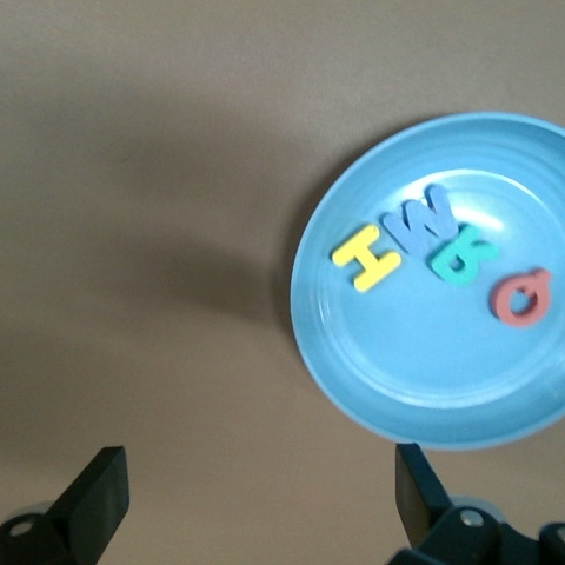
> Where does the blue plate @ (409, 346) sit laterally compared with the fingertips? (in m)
right: 0.085 meters
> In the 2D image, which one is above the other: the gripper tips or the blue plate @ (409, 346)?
the blue plate @ (409, 346)
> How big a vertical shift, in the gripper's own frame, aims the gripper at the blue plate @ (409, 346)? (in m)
up: 0.007 meters
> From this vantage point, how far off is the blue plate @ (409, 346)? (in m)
approximately 0.285 meters
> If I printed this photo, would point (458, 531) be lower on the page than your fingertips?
yes
